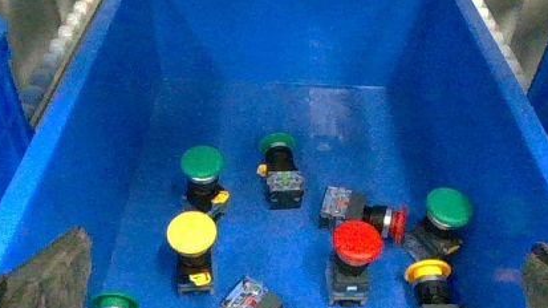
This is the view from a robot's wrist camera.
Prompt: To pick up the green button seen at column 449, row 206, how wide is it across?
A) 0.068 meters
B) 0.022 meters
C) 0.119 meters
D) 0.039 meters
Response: D)

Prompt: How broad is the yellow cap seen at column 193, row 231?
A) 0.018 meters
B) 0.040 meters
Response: B)

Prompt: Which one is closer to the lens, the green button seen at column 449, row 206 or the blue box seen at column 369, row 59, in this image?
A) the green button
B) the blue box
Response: A)

